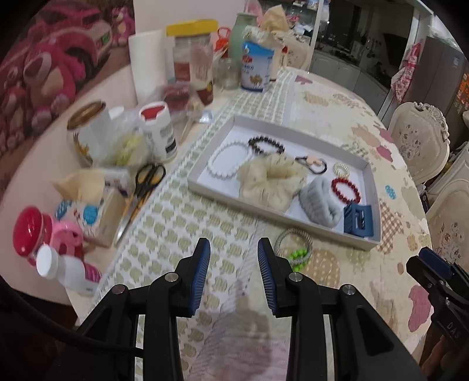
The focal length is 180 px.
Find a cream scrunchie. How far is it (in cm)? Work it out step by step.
Position in the image: (268, 181)
Edges: (239, 167), (300, 189)
Span in the image = √((300 - 239)² + (189 - 167)²) = 65 px
Actual span ≈ 10.3 cm
Distance = focal length · actual span / span in the image = 180 · 10.3 / 65 = 28.5 cm
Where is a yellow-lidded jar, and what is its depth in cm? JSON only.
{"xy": [192, 55], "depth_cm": 32.8}
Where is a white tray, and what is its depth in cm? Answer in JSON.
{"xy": [373, 187], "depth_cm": 29.1}
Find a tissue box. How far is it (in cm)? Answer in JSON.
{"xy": [96, 202], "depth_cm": 21.4}
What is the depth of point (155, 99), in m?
0.32
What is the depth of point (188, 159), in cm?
33.6
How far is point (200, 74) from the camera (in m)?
0.38
